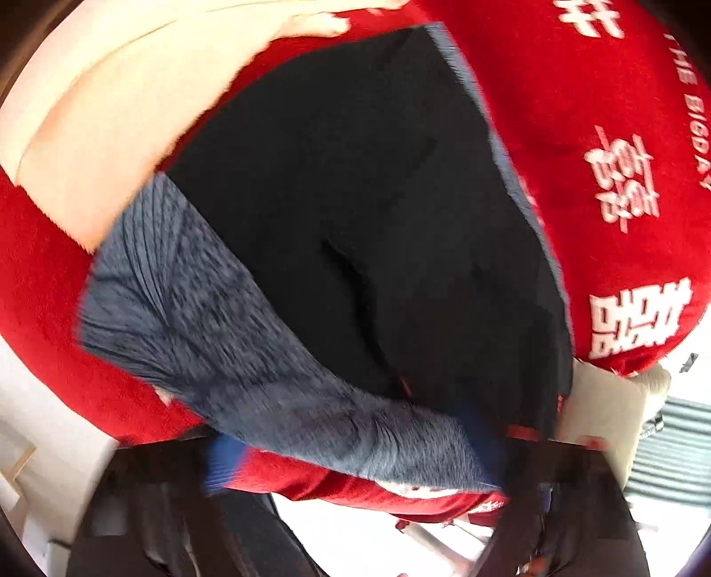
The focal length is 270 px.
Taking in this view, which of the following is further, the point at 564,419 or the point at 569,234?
the point at 564,419

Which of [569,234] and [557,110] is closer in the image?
[557,110]

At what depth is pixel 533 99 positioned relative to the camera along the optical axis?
19.9 cm

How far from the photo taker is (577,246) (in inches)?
12.87

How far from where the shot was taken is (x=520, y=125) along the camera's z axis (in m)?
0.239

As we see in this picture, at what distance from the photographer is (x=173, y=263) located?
0.082m

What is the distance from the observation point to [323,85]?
0.116 m

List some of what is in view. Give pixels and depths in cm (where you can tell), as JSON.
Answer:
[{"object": "cream cloth", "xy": [111, 111]}, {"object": "red blanket", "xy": [600, 111]}, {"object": "speckled blue-grey waistband", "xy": [213, 320], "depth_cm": 8.8}, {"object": "pants", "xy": [356, 200]}]

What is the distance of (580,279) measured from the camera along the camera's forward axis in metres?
0.374

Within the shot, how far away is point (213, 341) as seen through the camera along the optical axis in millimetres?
88

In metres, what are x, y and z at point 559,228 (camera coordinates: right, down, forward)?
(0.308, -0.111, 0.327)

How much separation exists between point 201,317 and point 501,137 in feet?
1.200

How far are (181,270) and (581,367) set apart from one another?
0.874 metres

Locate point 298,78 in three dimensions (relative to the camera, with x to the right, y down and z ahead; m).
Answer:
(-0.030, -0.116, 0.106)

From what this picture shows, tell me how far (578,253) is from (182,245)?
0.492 m

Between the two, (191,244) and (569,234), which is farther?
(569,234)

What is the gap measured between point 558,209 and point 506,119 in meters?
0.152

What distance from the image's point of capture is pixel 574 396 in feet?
1.849
